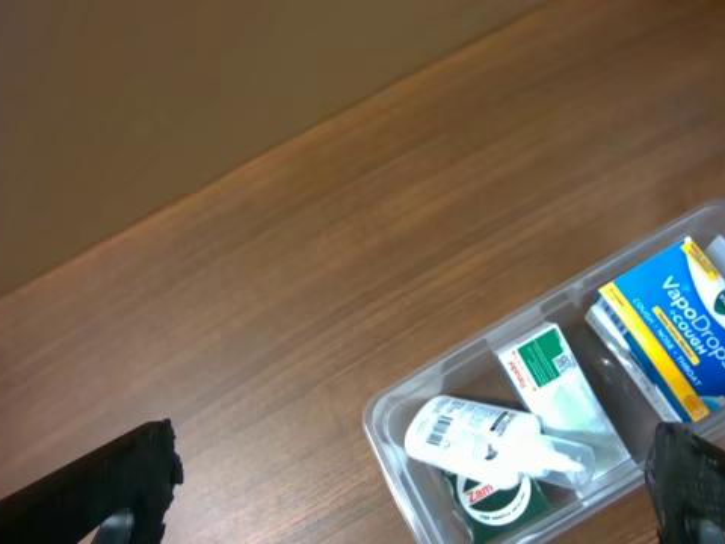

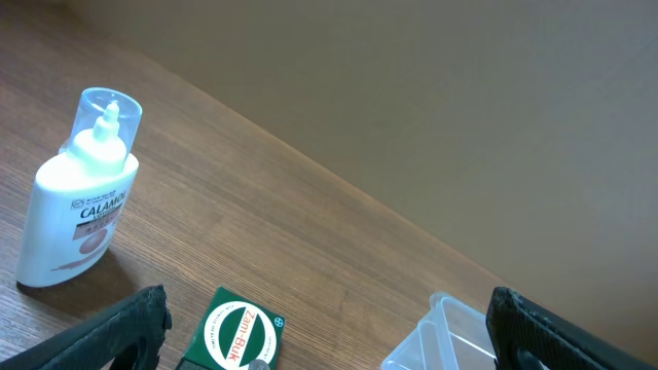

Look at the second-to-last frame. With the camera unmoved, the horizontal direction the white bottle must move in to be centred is left.
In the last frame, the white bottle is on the left.
